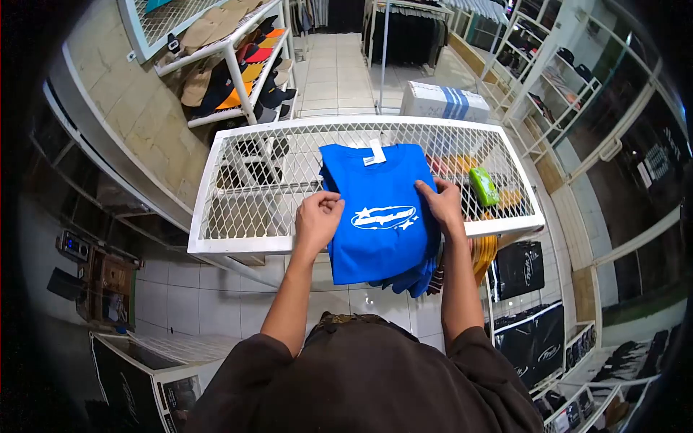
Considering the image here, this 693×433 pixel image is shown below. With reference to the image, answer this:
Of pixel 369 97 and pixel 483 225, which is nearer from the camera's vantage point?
pixel 483 225

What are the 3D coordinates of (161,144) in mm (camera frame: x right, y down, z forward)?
(-635, -227, 470)

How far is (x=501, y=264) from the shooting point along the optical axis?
978 millimetres

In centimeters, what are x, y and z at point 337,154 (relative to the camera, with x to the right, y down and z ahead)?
(-5.4, -14.9, 53.1)

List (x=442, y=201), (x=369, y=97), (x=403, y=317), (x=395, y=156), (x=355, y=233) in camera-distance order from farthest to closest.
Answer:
1. (x=369, y=97)
2. (x=403, y=317)
3. (x=395, y=156)
4. (x=355, y=233)
5. (x=442, y=201)

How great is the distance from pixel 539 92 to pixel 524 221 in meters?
2.284

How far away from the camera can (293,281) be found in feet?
1.136

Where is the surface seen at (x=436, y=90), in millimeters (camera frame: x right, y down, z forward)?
(535, -868, 1310)

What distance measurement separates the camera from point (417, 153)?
1.718ft

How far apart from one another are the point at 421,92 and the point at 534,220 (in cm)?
115.0

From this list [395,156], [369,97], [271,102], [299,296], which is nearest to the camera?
[299,296]

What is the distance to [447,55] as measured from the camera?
2779mm

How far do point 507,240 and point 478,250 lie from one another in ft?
0.439

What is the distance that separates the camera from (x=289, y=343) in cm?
33.9

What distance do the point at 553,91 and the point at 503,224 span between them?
2462 mm

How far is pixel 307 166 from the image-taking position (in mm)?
533

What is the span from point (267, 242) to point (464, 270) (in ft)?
1.295

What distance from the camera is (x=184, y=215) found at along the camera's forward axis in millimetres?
602

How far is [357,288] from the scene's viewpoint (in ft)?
4.596

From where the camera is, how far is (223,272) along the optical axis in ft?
4.445

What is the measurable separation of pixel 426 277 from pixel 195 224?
0.711 metres

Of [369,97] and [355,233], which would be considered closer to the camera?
[355,233]

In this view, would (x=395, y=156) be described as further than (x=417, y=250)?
Yes
